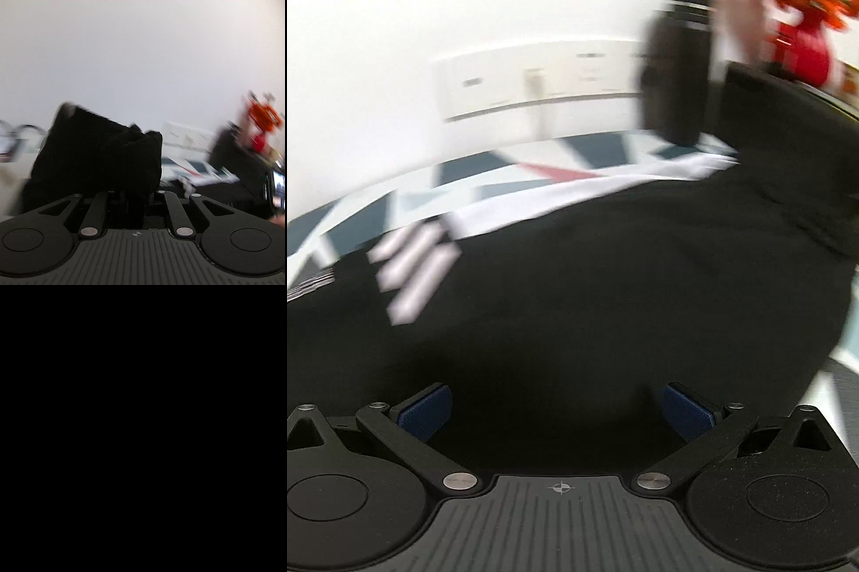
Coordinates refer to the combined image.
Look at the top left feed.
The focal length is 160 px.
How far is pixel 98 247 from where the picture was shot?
0.163 ft

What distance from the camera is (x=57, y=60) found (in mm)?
466

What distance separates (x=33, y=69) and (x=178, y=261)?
64.3cm

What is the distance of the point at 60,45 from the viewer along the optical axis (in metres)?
0.454

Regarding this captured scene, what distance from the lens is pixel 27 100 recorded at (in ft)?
1.546

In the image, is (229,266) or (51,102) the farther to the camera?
(51,102)

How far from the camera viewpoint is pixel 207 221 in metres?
0.066

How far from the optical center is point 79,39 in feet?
1.532

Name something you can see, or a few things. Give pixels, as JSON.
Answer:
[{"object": "phone", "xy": [277, 186]}, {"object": "pale wall", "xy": [136, 66]}]

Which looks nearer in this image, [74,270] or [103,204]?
[74,270]

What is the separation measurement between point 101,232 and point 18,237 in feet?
0.123

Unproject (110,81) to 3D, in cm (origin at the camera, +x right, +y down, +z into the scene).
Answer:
(-11.1, -21.5, 54.3)

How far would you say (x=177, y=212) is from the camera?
0.076m

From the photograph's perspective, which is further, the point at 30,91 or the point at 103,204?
the point at 30,91

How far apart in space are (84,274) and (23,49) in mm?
675

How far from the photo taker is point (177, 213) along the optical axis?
0.075 meters

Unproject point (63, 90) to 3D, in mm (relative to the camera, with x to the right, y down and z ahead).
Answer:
(-273, -181, 503)

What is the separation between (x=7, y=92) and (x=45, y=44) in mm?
226
